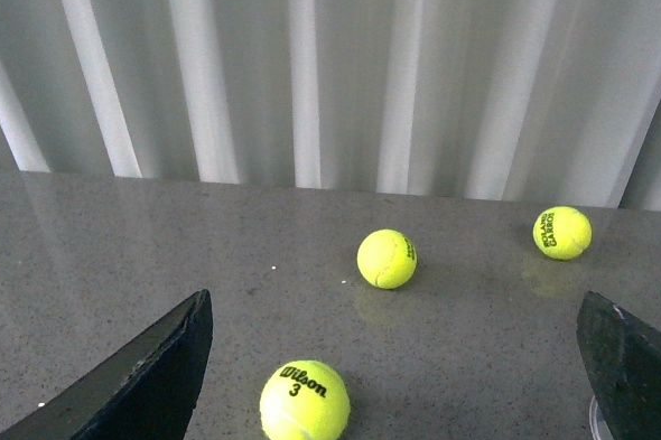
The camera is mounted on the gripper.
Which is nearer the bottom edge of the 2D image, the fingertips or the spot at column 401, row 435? the spot at column 401, row 435
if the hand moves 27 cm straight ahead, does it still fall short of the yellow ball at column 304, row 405 no
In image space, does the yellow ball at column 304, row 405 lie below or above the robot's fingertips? below
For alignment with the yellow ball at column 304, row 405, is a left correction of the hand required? yes
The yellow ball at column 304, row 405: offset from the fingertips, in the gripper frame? left by 4.2 cm, down by 21.2 cm and forward by 13.4 cm
